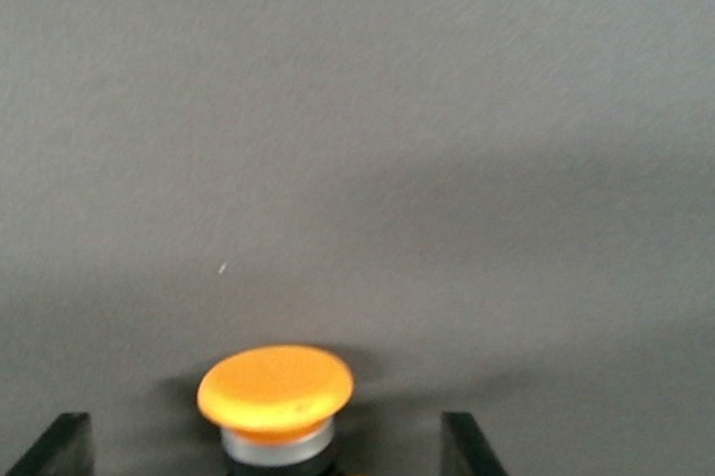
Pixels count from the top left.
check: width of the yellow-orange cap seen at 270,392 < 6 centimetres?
Yes.
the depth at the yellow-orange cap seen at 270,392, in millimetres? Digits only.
149
